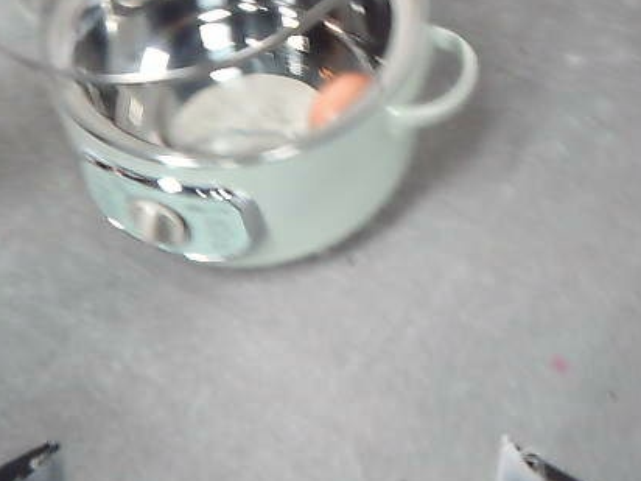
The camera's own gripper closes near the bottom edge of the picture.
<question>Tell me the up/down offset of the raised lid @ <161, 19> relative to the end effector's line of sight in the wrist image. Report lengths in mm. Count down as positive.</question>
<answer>-95</answer>
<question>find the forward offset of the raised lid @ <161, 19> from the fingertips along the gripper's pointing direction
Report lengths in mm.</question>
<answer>425</answer>
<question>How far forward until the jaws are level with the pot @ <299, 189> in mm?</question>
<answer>295</answer>
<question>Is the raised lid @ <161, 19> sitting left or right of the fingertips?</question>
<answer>left</answer>
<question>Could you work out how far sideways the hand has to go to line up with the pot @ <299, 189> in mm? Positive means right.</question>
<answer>3</answer>
